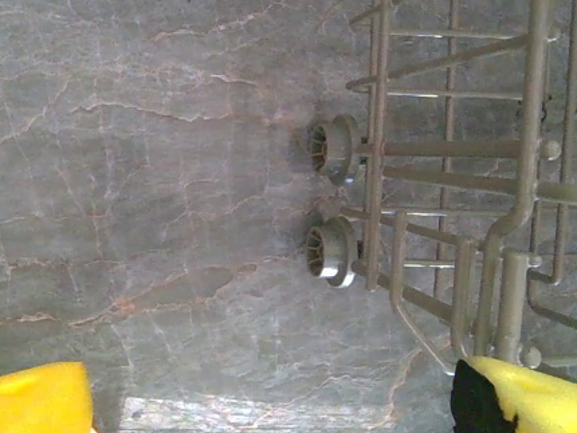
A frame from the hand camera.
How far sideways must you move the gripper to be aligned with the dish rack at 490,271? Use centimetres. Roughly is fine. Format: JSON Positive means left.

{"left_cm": -6}

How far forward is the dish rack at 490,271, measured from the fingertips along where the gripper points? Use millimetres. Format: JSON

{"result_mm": 51}

